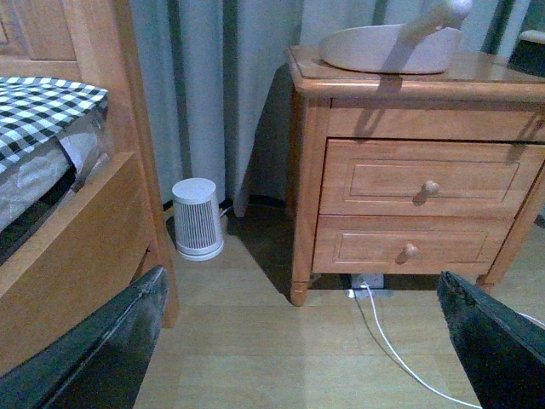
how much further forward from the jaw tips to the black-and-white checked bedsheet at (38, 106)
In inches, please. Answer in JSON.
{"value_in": 11.6}
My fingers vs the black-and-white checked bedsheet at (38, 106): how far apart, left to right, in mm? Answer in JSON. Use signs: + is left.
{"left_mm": 261}
